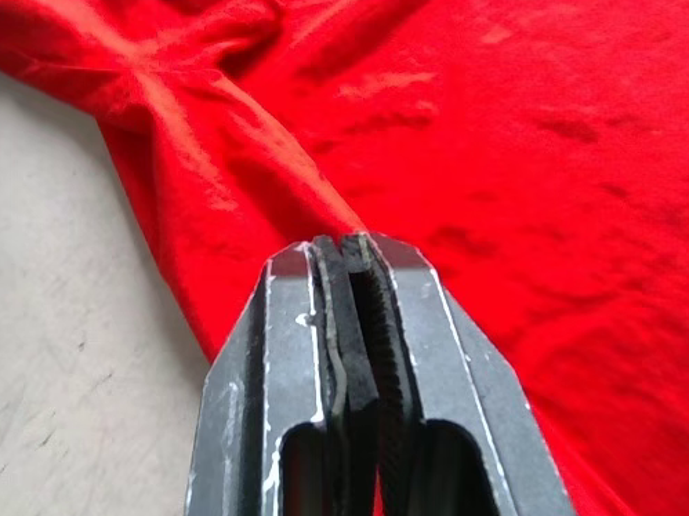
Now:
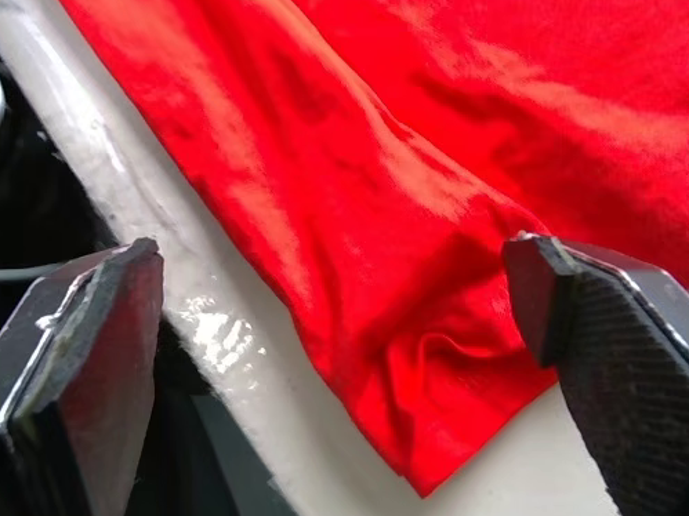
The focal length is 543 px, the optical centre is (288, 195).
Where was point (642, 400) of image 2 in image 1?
on the gripper
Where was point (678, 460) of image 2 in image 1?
on the gripper
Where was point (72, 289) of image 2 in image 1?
on the gripper
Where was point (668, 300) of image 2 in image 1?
on the gripper
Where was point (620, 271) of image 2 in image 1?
on the gripper
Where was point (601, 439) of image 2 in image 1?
on the gripper
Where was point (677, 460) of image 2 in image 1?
on the gripper
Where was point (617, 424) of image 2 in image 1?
on the gripper
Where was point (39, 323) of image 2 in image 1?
on the gripper
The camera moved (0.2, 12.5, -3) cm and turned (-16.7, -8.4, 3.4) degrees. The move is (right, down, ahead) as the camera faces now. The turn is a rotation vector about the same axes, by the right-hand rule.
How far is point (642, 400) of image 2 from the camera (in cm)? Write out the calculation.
In image 1: it moves with the camera, so can't triangulate
Depth by eye ≈ 6.6 cm
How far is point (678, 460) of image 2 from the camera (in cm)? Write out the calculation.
In image 1: it moves with the camera, so can't triangulate
Depth by eye ≈ 6.1 cm
